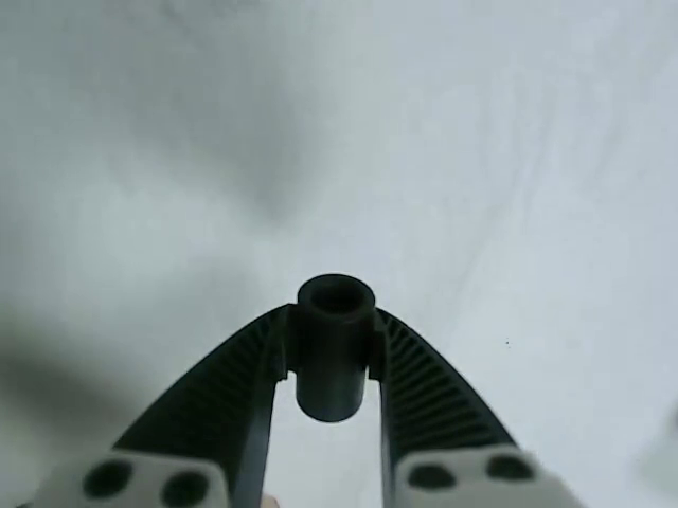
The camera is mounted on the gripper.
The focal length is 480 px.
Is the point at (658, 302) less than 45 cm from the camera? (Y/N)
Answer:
Y
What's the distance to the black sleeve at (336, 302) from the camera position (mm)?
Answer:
Approximately 133 mm.
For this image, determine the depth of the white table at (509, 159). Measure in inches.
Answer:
I'd say 6 in.
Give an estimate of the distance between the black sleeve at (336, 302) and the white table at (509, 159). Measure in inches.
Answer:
3 in
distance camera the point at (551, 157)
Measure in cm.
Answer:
It's about 16 cm away.
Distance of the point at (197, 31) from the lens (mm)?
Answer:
The camera is 146 mm from the point at (197, 31).
